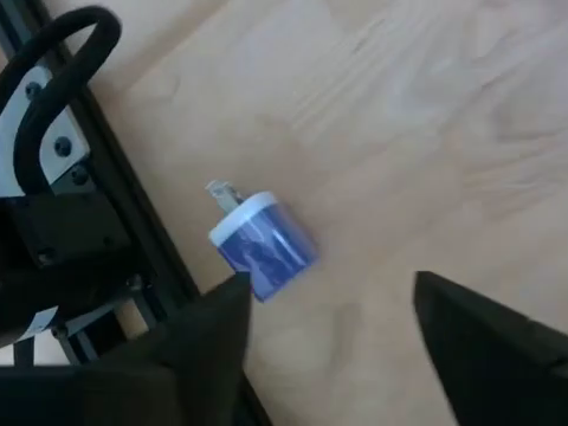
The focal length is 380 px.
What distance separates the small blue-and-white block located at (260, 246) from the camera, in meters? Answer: It's roughly 0.162 meters from the lens.
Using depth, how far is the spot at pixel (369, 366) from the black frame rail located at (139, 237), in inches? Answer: They're about 4.4 inches apart.
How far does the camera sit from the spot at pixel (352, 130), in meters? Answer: Looks like 0.160 meters.
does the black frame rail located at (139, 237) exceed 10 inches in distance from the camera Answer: no
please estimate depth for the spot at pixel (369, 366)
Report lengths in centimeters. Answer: It's 16.6 centimeters away.
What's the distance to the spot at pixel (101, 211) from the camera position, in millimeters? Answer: Close to 142 millimeters.
